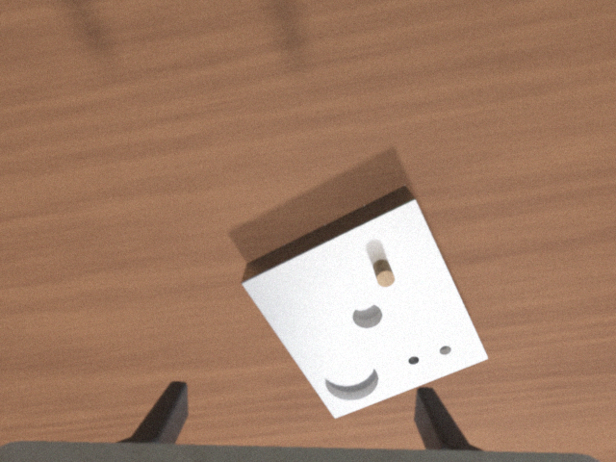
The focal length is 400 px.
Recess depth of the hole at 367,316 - 8 millimeters
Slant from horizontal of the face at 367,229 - 1 degree
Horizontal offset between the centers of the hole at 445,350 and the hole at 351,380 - 53 millimeters
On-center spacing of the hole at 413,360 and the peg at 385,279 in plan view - 60 millimeters
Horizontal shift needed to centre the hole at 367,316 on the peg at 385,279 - 29 millimeters
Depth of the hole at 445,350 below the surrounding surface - 5 millimeters
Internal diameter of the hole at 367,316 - 16 millimeters
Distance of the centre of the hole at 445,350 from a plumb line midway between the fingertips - 88 millimeters
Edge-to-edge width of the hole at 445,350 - 7 millimeters
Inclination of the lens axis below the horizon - 67 degrees
